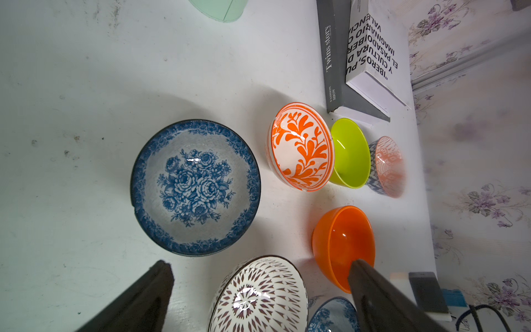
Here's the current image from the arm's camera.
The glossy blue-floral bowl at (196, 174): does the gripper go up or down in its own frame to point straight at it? down
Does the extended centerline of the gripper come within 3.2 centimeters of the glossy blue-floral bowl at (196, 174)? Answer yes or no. no
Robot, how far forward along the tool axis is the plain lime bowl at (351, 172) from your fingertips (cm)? 24.0
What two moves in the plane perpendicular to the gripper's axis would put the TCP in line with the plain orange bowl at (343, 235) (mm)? 138 to the right, 157 down
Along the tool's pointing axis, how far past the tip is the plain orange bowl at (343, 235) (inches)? 6.6
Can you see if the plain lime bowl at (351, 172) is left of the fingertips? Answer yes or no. no
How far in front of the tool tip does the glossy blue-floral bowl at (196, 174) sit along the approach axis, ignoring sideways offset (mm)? 126
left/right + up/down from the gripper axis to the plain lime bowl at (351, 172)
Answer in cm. 16.5 to the right, 8.2 down
